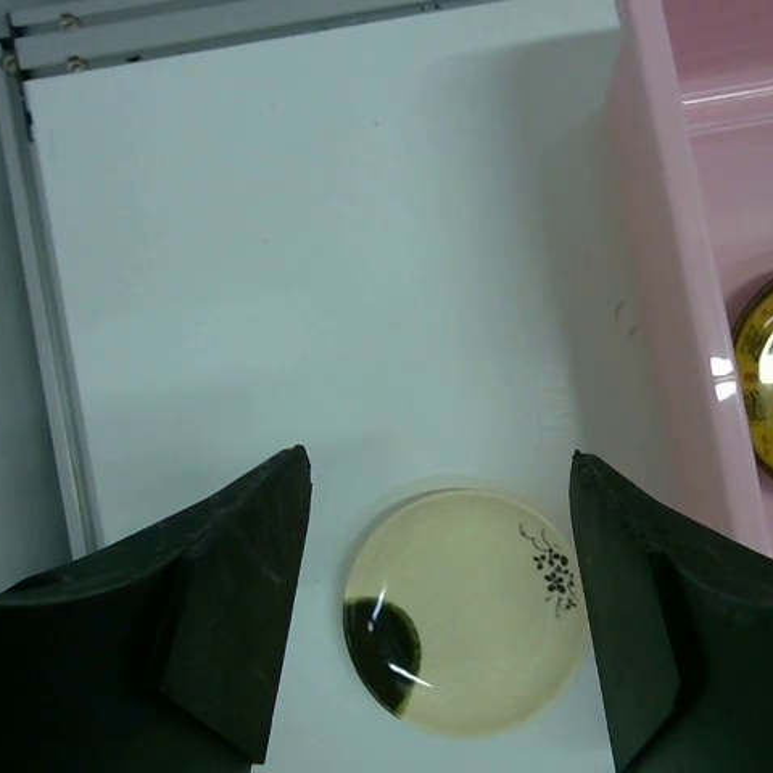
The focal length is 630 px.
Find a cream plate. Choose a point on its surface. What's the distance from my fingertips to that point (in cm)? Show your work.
Where the fingertips would meet: pixel (442, 466), depth ≈ 14.9 cm
Cream plate: pixel (462, 603), depth ≈ 39.9 cm
Forward = object depth - fingertip depth = 39.9 - 14.9 = 25.0 cm
Right of the fingertips ≈ 0.1 cm
Down from the fingertips ≈ 11.8 cm
Total distance = √(forward² + right² + down²) = √(25.0² + 0.1² + 11.8²) = 27.6 cm
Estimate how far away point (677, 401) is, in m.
0.377
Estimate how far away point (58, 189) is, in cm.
40.3
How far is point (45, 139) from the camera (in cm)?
40.4
